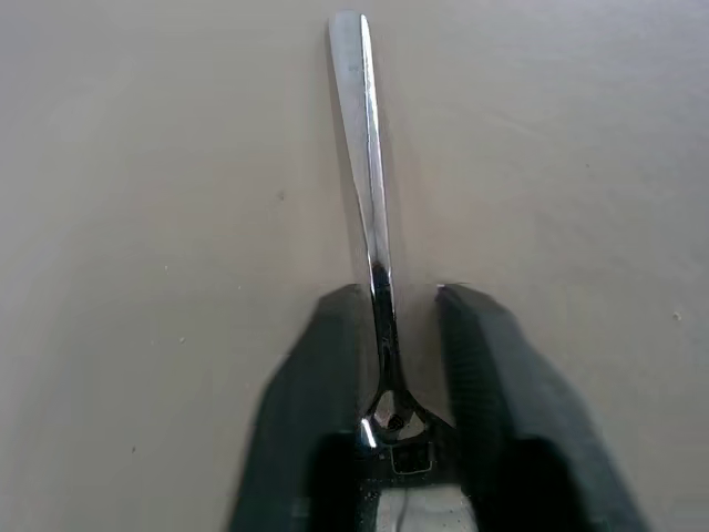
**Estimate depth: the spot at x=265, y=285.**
about 10.6 cm

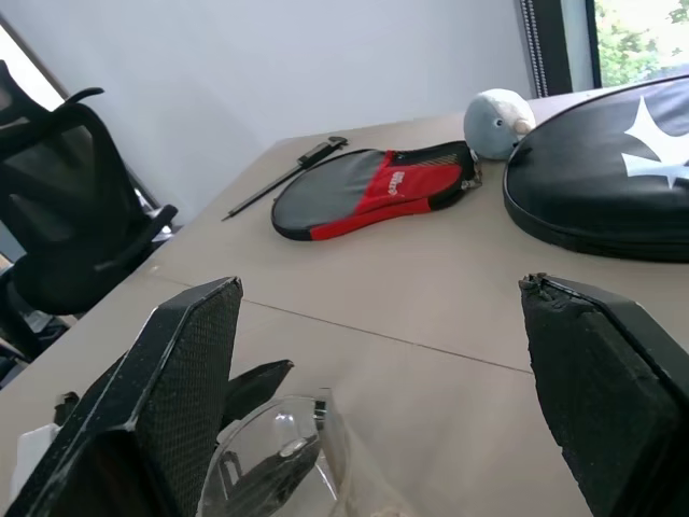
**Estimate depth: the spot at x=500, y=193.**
about 39.2 cm

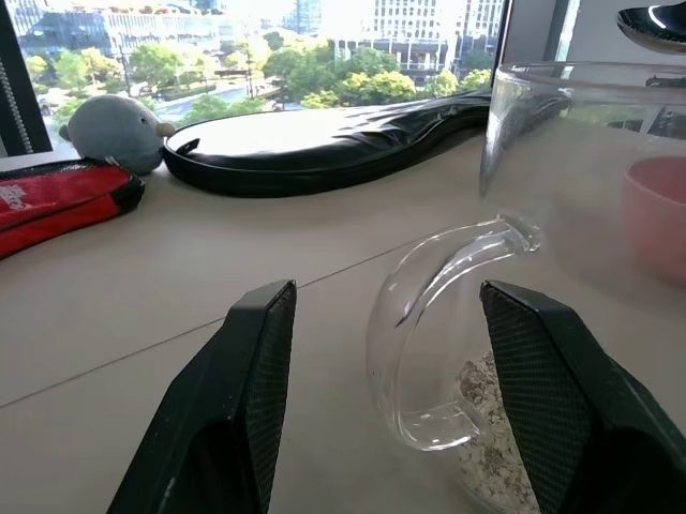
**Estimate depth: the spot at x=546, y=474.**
about 6.9 cm

